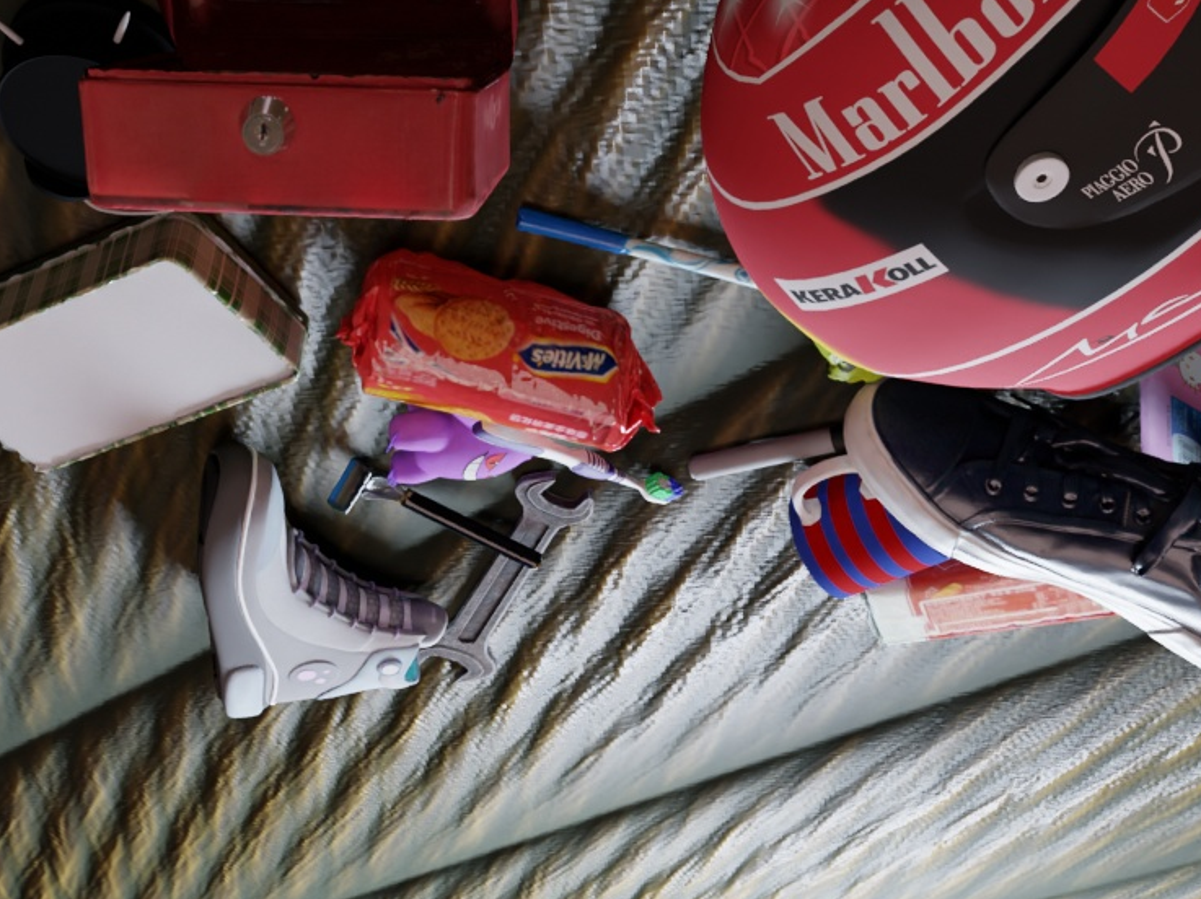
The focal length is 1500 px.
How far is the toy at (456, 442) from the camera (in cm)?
86.8
